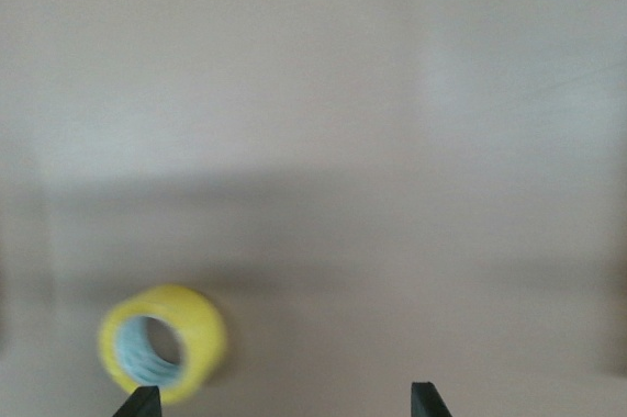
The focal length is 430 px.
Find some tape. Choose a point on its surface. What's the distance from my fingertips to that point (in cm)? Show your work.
Where the fingertips would meet: at (288, 390), depth ~ 16.4 cm
Tape: at (132, 362), depth ~ 39.5 cm
Ahead = object depth - fingertip depth = 39.5 - 16.4 = 23.1 cm
Right of the fingertips ~ -16.2 cm
Down from the fingertips ~ 5.9 cm
Total distance = sqrt(ahead**2 + right**2 + down**2) = sqrt(23.1**2 + (-16.2)**2 + 5.9**2) = 28.8 cm
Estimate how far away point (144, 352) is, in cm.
41.7
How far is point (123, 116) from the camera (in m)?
0.419
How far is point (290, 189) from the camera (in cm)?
39.6
